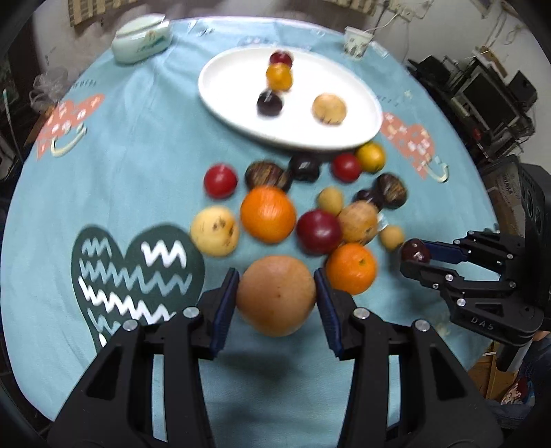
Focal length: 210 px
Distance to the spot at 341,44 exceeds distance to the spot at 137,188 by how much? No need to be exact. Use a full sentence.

From the camera, the spot at 341,44 is more distant than the spot at 137,188 by 24 cm.

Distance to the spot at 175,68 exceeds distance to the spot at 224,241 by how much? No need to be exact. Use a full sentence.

From the camera, the spot at 175,68 is more distant than the spot at 224,241 by 11 cm.

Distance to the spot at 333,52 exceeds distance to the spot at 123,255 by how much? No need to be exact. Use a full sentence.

From the camera, the spot at 333,52 is more distant than the spot at 123,255 by 24 cm.

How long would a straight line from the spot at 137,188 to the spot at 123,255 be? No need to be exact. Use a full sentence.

The 3D distance between the spot at 137,188 and the spot at 123,255 comes to 7 cm.

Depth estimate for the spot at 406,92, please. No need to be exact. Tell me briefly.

The depth of the spot at 406,92 is 37 cm.

